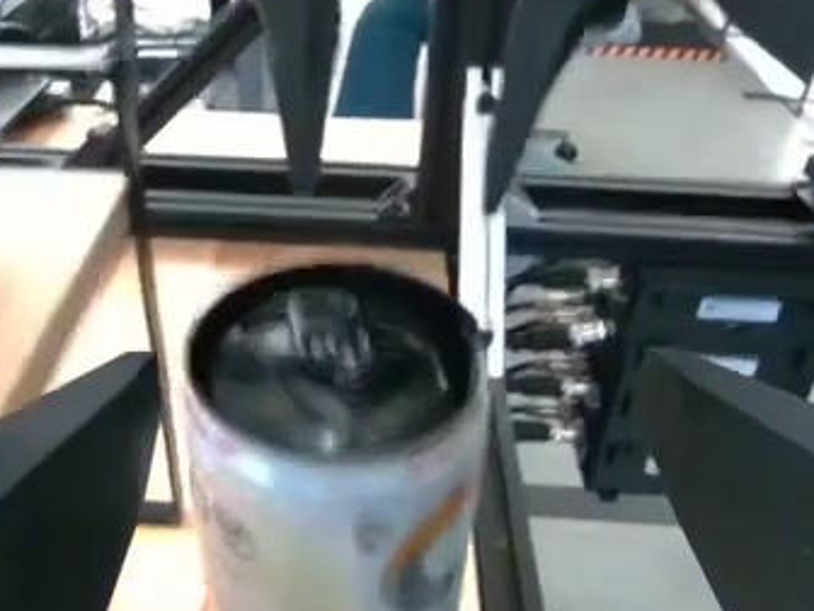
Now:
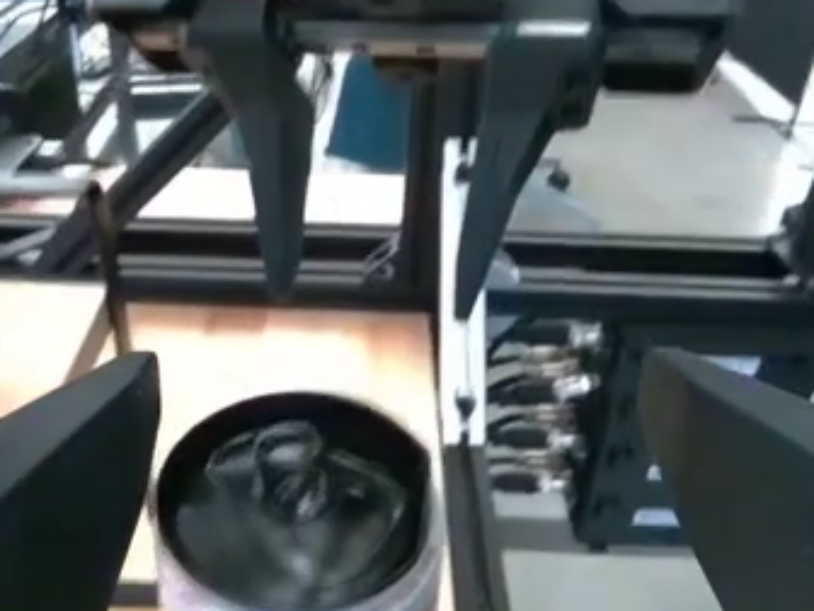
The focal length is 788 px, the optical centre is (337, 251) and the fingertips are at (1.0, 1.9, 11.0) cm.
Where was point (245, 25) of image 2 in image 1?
out of view
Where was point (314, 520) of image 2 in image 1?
[354, 377]
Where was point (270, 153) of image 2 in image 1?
[296, 41]
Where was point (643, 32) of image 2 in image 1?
out of view
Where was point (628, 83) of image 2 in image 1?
out of view
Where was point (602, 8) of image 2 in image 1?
out of view
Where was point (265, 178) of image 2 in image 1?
[291, 63]
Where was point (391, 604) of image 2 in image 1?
[432, 466]
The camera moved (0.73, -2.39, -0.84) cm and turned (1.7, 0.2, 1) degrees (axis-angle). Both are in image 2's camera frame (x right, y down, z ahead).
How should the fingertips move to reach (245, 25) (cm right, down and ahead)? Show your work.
In image 1: out of view, so can't triangulate
Depth by eye ≈ 22.6 cm
Right of the camera = (x − centre x) × depth ÷ focal length = (245 − 337) × 22.6 ÷ 788 = -2.6 cm
Down from the camera = (y − centre y) × depth ÷ focal length = (25 − 251) × 22.6 ÷ 788 = -6.5 cm
From the fingertips = (right, down, depth) − fingertips = (-2.6, -6.5, 22.6) − (1.0, 1.9, 11.0) = (-3.6, -8.4, 11.6) cm
Between the fingers? no
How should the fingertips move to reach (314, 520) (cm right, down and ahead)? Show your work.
In image 1: (354, 377)
Lens distortion: small
Without the rotation = (354, 377) rotated by (-1.7, -0.2, -1) degrees = (354, 401)
Shift in y = 401 − 520 = -119 px
Pixels from centre = 401 − 251 = 150 px
Depth = (focal length × move down − pixels from centre × move ahead) ÷ shift = (788 × (-2.39) − 150 × (-0.84)) ÷ (-119) = (-1883.32 − (-126)) ÷ (-119) = -1757.32 ÷ (-119) = 14.8 cm
Right of the camera = (x − centre x) × depth ÷ focal length = (314 − 337) × 14.8 ÷ 788 = -0.4 cm
Down from the camera = (y − centre y) × depth ÷ focal length = (520 − 251) × 14.8 ÷ 788 = 5.1 cm
From the fingertips = (right, down, depth) − fingertips = (-0.4, 5.1, 14.8) − (1.0, 1.9, 11.0) = (-1.4, 3.2, 3.8) cm
Between the fingers? no
